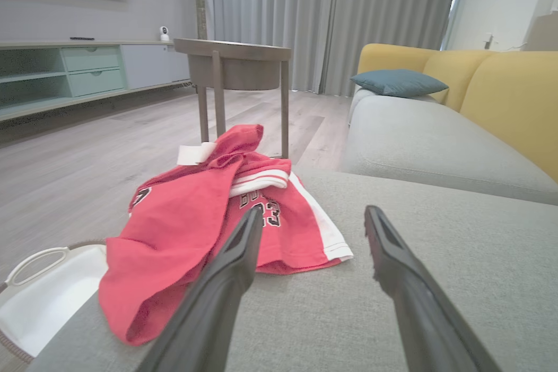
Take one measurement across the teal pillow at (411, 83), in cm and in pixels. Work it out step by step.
Physical size ~ 58.1 cm
Opposite edges: (356, 83), (444, 83)
Size in pixels = 444 - 356 = 88 px
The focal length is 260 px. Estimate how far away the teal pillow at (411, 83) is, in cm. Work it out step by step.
Depth = focal length * physical size / size in pixels = 260 * 58.1 / 88 = 171.7 cm
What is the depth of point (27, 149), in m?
1.289
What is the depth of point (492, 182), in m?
0.634
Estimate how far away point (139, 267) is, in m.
0.249
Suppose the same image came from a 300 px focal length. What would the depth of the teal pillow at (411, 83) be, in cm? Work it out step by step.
Depth = focal length * physical size / size in pixels = 300 * 58.1 / 88 = 198.1 cm
